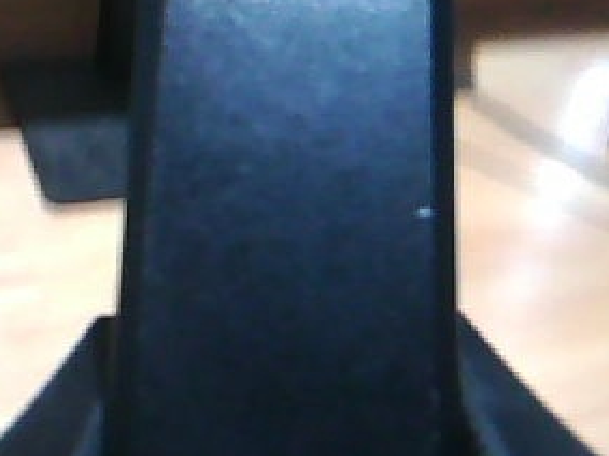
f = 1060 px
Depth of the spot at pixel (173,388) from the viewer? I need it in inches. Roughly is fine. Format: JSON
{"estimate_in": 3}
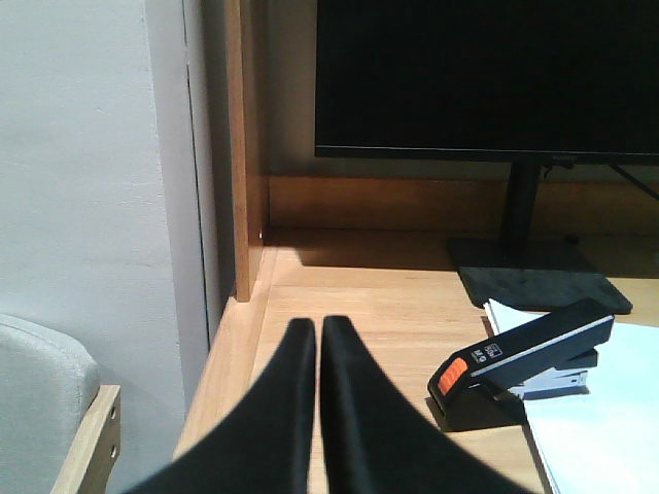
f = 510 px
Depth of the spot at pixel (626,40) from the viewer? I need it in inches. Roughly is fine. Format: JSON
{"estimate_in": 19}
